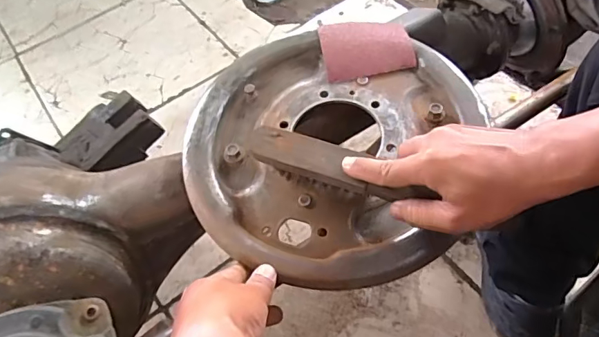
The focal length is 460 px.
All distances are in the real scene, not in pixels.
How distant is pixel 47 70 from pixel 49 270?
0.808 meters

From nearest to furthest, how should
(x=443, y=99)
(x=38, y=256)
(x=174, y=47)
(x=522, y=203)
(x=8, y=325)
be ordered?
(x=522, y=203)
(x=8, y=325)
(x=38, y=256)
(x=443, y=99)
(x=174, y=47)

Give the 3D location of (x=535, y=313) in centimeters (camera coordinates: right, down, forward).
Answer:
(31.5, 19.4, 60.2)

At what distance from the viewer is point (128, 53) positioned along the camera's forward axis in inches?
42.20

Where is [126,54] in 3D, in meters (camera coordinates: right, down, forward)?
(-0.389, -0.258, 1.072)

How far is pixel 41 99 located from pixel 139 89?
20.4cm

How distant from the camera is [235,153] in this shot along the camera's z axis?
45.9 cm

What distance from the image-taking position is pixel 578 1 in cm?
51.7

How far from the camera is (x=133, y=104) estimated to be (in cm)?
71.1

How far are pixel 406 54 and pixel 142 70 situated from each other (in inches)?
28.14

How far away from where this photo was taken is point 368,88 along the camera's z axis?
0.492 meters

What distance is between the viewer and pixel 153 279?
0.507m

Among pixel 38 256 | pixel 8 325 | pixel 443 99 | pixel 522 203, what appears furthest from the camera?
pixel 443 99

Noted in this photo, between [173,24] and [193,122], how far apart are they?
72.8 cm

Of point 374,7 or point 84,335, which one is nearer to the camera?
point 84,335

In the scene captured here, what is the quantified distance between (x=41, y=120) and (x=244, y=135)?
0.693 meters

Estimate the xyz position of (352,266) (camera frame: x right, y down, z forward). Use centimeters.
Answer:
(4.5, 8.2, 38.7)

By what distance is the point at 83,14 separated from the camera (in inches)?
45.81

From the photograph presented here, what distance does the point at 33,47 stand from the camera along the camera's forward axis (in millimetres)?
1111

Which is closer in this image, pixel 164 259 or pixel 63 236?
pixel 63 236

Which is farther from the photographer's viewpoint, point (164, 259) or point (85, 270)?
point (164, 259)

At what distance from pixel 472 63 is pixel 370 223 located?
0.305 metres

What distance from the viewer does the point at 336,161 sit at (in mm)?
397
